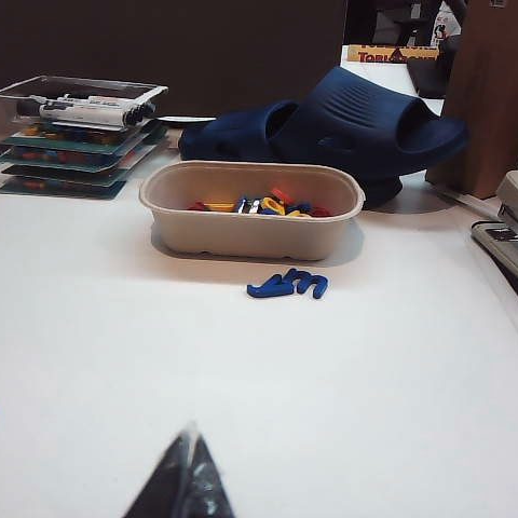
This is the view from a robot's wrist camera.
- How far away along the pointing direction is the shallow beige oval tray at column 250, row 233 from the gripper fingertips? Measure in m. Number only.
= 0.286
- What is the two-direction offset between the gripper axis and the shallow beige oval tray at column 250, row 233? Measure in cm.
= 1.5 right / 10.9 down
